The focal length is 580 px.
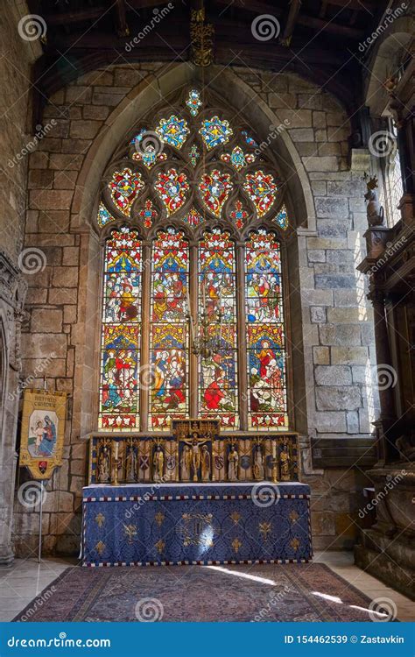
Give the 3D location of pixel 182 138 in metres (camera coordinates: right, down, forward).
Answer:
(-0.33, -2.52, 7.70)

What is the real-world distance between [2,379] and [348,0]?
5586mm

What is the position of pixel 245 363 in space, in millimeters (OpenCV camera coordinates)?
(464, 421, 7043)

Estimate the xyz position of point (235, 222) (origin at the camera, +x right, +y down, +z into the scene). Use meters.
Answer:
(0.36, -1.37, 7.47)

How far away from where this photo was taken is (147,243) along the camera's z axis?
7.34 meters

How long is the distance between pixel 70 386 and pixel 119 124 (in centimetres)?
336

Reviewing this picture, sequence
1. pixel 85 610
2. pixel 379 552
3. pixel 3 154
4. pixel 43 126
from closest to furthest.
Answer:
pixel 85 610, pixel 379 552, pixel 3 154, pixel 43 126

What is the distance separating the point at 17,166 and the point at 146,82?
199 cm

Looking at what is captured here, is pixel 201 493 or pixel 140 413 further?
pixel 140 413

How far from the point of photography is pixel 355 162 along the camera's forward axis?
7.08 metres

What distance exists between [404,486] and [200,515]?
6.55 ft

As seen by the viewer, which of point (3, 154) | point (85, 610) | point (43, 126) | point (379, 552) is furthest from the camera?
point (43, 126)

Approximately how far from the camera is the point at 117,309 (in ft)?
23.5

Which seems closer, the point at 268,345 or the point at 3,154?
the point at 3,154

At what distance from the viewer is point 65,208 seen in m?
6.90

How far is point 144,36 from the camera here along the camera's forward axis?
726 centimetres

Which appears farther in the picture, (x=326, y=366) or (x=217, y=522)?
(x=326, y=366)

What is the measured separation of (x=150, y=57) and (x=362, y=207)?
3271mm

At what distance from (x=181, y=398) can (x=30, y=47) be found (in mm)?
4452

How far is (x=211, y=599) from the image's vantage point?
4121mm

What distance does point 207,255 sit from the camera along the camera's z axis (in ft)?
24.4

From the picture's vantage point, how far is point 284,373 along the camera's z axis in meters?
7.07

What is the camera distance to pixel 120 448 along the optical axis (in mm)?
6391
